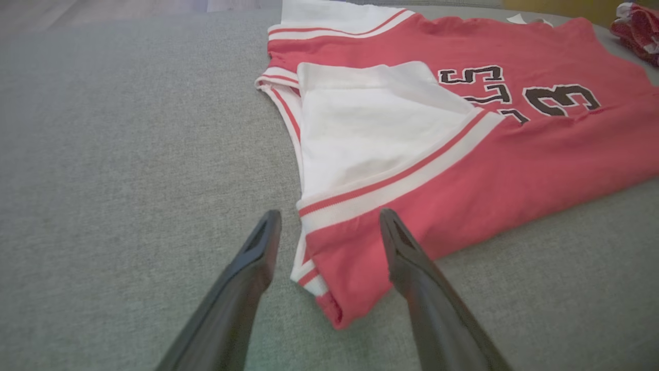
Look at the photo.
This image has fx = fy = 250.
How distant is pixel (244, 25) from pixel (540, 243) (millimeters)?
roughly 324 mm
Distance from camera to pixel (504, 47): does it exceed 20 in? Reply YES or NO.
NO
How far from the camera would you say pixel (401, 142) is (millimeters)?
Roughly 161 mm from the viewpoint.
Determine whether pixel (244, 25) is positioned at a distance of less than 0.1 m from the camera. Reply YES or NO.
NO
